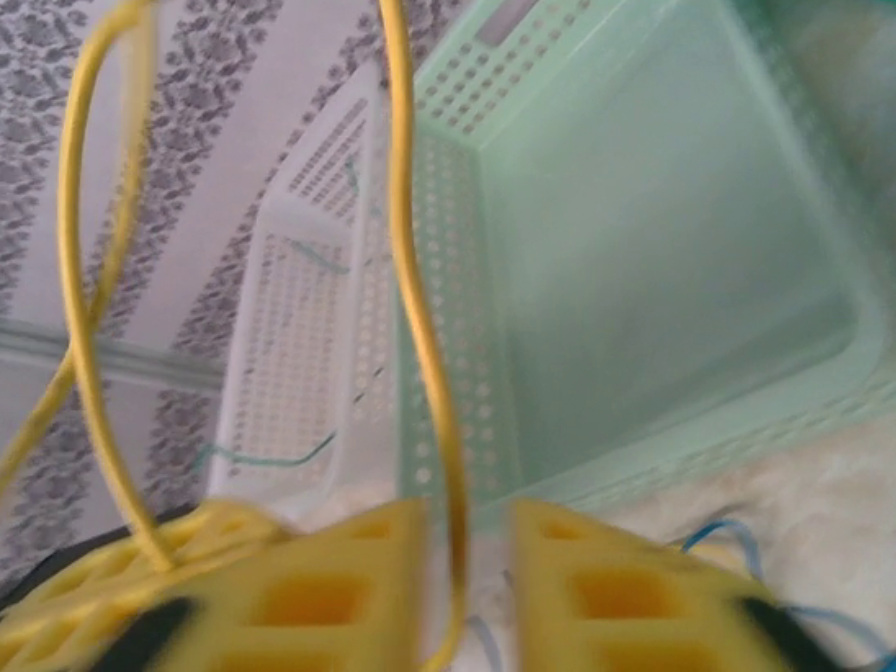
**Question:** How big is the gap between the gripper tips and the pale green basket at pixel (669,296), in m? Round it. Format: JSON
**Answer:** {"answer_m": 0.26}

